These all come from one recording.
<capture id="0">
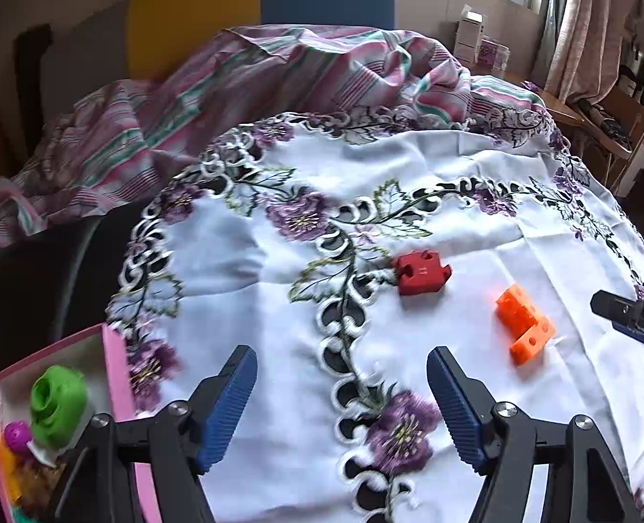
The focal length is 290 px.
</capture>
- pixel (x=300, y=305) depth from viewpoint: 0.223 m.
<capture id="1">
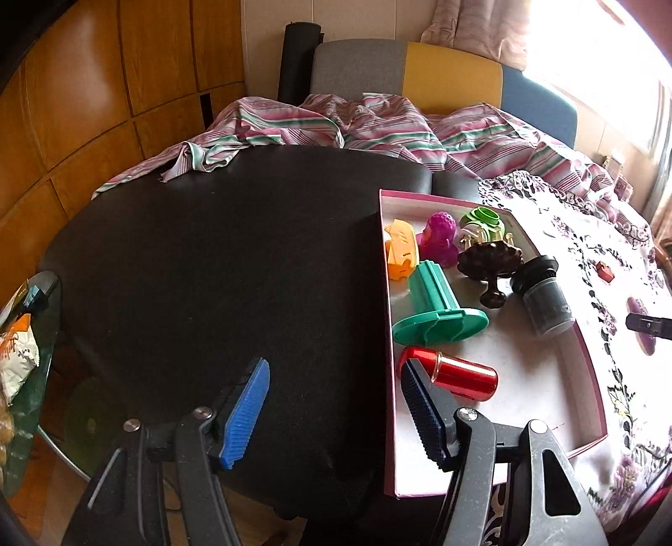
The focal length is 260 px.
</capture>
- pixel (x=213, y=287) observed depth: 0.236 m.
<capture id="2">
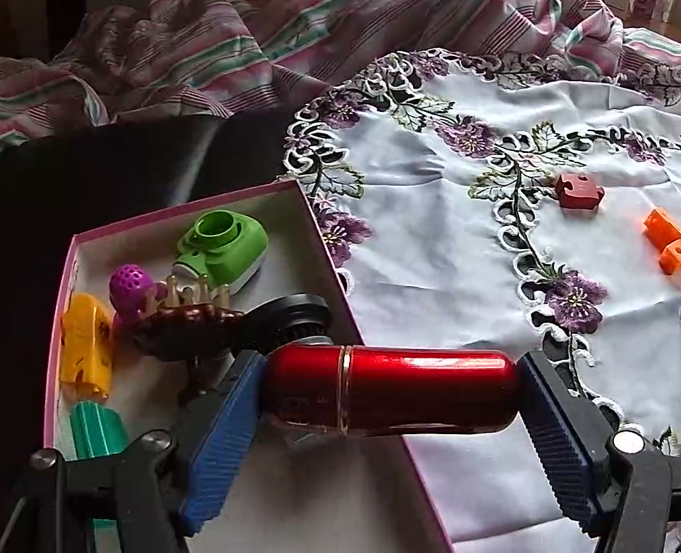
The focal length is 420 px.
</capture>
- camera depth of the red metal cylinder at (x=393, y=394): 0.106 m.
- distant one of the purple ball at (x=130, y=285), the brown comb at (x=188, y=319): The purple ball.
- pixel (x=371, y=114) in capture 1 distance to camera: 0.593 m.
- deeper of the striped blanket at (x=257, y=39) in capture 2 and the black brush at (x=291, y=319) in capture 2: The striped blanket.
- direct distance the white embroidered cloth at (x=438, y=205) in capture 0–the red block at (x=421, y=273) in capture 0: 0.107 m.
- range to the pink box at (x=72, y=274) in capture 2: 0.266 m.
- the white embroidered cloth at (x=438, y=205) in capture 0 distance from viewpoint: 0.295 m.
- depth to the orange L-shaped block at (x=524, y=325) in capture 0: 0.197 m.
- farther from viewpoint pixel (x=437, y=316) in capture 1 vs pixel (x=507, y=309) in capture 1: Pixel (x=507, y=309) in capture 1.
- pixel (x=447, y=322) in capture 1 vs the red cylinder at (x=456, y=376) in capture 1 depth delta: 0.022 m.
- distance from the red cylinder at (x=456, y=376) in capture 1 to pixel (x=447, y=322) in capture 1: 0.039 m.
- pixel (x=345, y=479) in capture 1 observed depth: 0.132 m.
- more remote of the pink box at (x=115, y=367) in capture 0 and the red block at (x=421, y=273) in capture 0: The red block.
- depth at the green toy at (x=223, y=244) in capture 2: 0.255 m.
